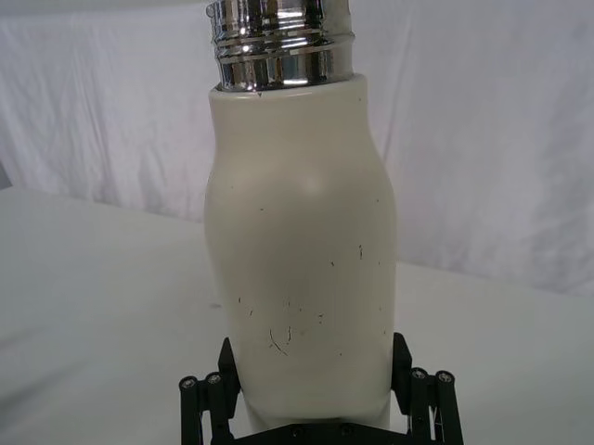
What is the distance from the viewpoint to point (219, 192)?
0.115 meters

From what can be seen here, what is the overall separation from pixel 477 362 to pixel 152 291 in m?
0.346

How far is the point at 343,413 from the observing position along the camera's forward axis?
0.143 m

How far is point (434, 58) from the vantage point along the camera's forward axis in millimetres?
410

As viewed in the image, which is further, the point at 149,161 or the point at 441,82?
the point at 149,161

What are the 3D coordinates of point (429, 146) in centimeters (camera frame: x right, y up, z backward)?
(16.0, 10.1, -45.2)

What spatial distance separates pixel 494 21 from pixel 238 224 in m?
0.410

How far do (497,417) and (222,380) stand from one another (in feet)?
0.756

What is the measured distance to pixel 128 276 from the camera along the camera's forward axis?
1.481 feet

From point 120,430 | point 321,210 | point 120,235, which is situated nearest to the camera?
point 321,210

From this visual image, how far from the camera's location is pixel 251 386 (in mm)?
146

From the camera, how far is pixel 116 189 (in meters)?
0.704

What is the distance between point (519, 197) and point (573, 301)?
0.429ft

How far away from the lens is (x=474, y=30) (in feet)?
1.274

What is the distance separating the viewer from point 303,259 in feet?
0.369

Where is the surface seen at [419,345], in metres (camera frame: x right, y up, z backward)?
(0.112, -0.110, -0.341)

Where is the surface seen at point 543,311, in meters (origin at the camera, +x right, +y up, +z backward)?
(0.256, -0.088, -0.381)

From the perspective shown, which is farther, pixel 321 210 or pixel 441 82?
pixel 441 82

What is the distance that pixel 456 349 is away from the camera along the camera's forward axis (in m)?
0.334

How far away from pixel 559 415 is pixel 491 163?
0.276 m

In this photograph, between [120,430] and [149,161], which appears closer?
[120,430]

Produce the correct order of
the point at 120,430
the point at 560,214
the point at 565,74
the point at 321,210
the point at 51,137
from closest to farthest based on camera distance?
the point at 321,210 < the point at 120,430 < the point at 565,74 < the point at 560,214 < the point at 51,137

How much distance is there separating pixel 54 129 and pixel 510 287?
2.676 feet
